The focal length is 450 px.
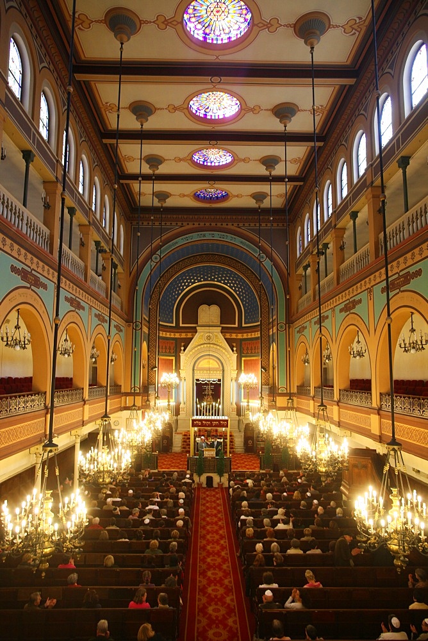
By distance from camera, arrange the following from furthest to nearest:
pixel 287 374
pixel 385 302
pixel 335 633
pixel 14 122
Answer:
1. pixel 287 374
2. pixel 385 302
3. pixel 14 122
4. pixel 335 633

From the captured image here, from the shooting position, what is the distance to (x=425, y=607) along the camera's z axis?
24.9ft

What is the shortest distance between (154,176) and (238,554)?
1592 centimetres

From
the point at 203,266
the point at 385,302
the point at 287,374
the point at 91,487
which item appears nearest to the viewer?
the point at 385,302

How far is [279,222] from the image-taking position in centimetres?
2505

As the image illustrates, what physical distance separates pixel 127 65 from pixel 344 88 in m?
6.66

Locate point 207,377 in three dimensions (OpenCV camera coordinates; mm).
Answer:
(-413, 3893, 30875)

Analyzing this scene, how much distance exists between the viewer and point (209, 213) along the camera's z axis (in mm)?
24891

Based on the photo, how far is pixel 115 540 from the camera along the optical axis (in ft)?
37.6

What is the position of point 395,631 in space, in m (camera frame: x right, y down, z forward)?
(2.89, 4.94, 7.23)

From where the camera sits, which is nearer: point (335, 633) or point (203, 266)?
point (335, 633)

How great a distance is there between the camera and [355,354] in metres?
14.5

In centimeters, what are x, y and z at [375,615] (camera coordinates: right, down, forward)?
(279, 509, 786)

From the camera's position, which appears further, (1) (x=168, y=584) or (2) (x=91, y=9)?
(2) (x=91, y=9)

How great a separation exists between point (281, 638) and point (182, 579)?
4.62 meters

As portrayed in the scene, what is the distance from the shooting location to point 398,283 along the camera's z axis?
431 inches

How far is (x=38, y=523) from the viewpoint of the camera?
6754 millimetres

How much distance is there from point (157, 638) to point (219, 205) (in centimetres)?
2059

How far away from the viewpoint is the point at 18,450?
9.64m

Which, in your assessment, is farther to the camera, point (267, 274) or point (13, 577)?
point (267, 274)

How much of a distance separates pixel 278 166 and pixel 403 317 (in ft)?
36.0

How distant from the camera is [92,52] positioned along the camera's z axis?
41.4ft

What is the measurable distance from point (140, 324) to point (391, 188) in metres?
13.9
